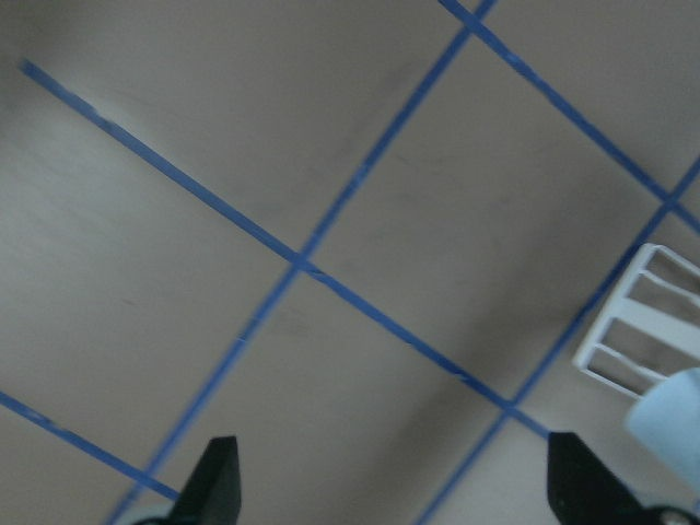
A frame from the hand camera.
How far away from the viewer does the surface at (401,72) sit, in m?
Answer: approx. 0.422 m
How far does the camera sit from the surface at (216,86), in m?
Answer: approx. 0.414 m
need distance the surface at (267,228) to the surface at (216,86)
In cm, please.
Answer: approx. 12.1 cm
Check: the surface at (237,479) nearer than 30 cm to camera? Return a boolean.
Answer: true
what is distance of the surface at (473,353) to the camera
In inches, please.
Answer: approx. 18.3 in
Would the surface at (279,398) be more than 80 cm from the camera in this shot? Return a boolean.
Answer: false
